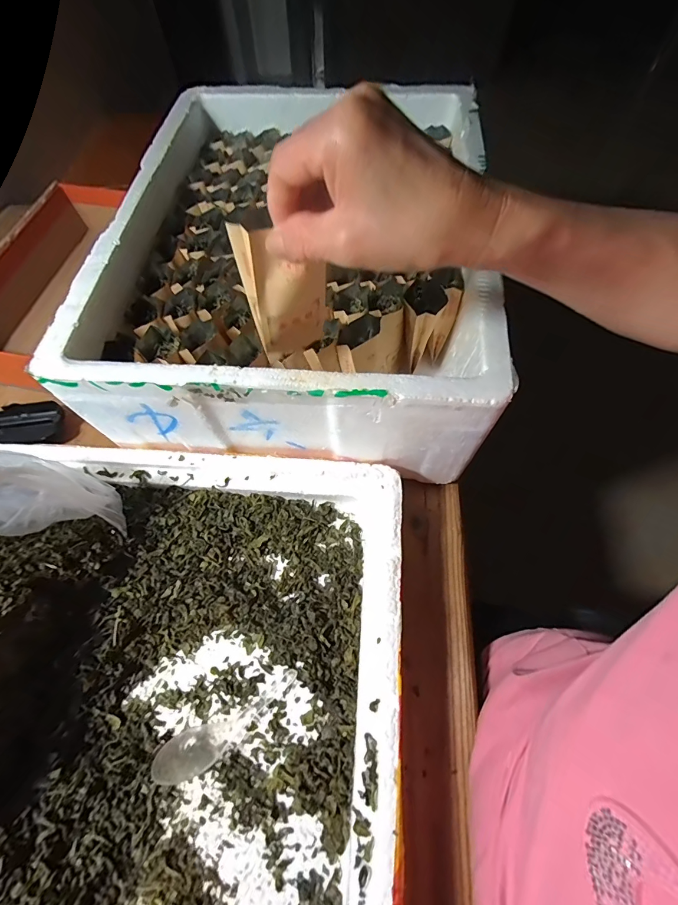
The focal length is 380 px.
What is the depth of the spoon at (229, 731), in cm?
29.6
